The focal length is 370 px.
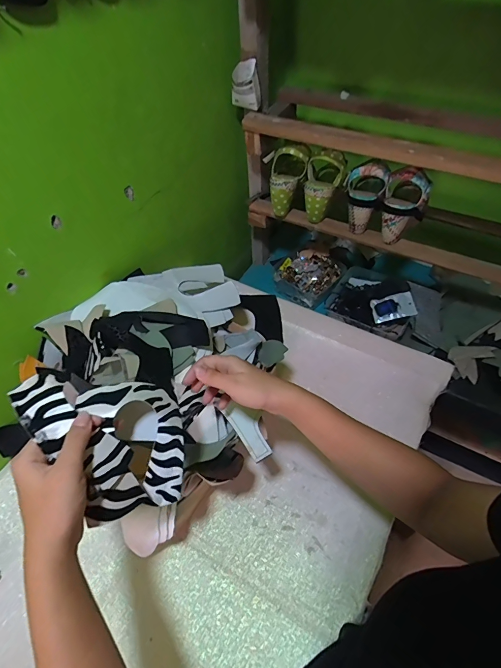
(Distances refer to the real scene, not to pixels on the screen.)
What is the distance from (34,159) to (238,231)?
2.089ft

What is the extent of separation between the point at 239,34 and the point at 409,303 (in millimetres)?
683

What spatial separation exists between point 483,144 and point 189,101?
2.051 ft

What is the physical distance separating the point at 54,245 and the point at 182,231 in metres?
0.33

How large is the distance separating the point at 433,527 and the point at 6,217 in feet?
2.08

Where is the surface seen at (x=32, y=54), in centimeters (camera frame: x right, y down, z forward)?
(-26.3, -33.7, 44.2)

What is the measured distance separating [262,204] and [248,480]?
63.6cm

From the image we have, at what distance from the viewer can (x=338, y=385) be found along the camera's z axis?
723mm

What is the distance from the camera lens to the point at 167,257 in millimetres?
819

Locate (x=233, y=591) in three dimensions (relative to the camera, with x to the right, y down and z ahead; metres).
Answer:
(-0.023, 0.363, 0.516)

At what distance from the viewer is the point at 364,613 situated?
49.1cm

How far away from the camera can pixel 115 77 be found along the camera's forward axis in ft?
1.80

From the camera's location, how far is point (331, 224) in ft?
2.75

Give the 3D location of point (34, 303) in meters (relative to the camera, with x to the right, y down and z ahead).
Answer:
(-0.336, -0.048, 0.569)

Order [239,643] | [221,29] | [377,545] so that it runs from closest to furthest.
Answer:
[239,643] < [377,545] < [221,29]

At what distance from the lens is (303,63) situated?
1.22m

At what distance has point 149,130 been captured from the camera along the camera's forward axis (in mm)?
650

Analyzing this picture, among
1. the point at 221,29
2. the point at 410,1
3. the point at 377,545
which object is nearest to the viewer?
the point at 377,545

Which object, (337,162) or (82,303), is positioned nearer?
(82,303)

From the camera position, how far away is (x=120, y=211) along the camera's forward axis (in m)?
0.66

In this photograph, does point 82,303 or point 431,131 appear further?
point 431,131

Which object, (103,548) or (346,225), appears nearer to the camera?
(103,548)

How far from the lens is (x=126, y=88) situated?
57.0 centimetres
